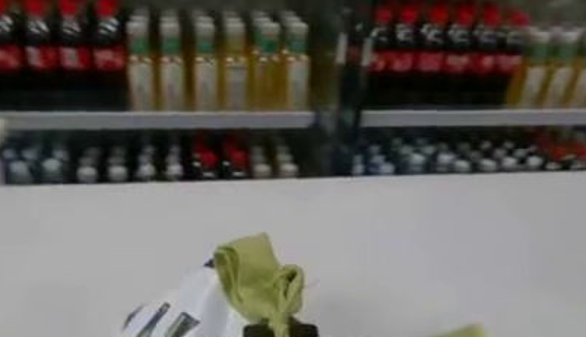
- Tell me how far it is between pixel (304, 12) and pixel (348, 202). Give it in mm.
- about 712 mm
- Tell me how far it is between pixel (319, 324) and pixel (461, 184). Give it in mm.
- about 373 mm
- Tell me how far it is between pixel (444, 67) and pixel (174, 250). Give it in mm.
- about 945 mm
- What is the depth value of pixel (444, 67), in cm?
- about 123.1 cm
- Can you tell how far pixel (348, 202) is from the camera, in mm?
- about 624 mm
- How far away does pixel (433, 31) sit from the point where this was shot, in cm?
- about 119.6 cm
